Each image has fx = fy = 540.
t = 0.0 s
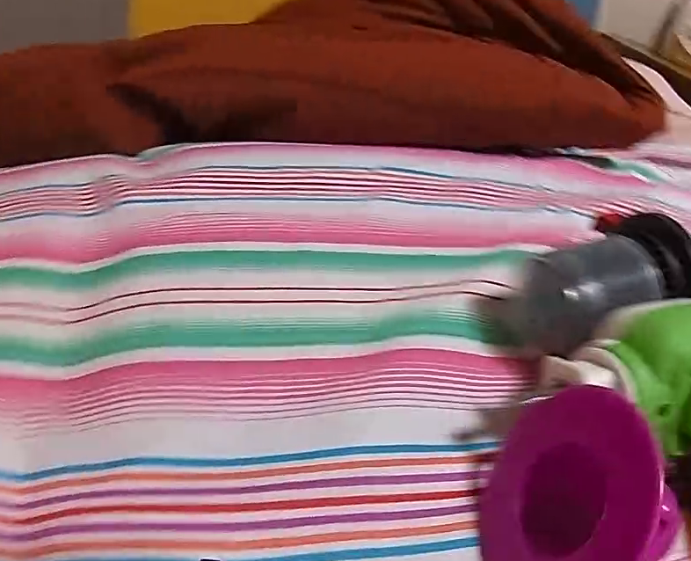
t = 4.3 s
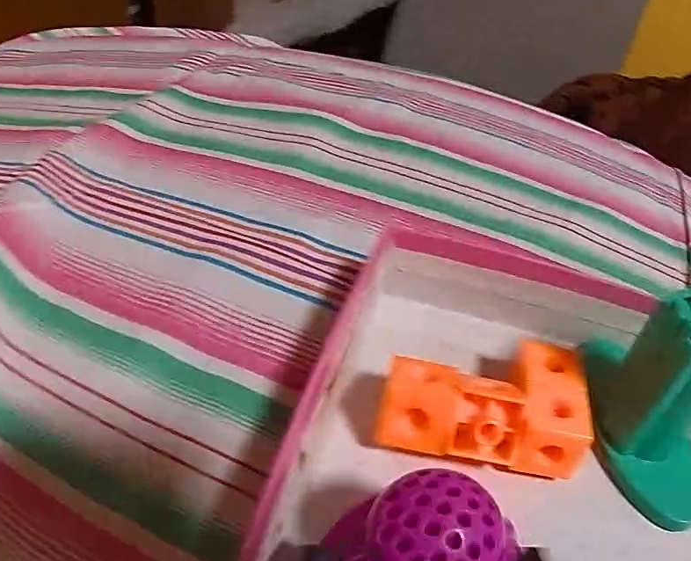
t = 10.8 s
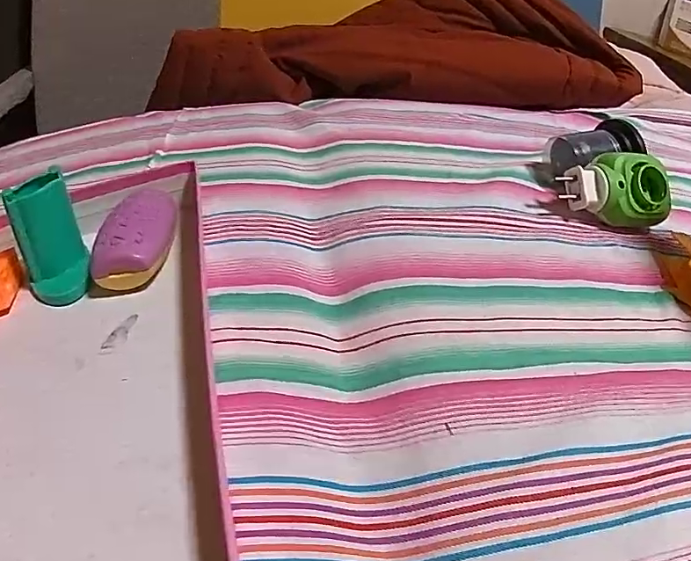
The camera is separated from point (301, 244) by 30cm.
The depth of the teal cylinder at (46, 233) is 25cm.
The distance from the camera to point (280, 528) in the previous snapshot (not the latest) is 12cm.
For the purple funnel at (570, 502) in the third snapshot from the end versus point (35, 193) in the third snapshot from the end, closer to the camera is the purple funnel at (570, 502) in the third snapshot from the end.
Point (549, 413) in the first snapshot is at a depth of 12cm.
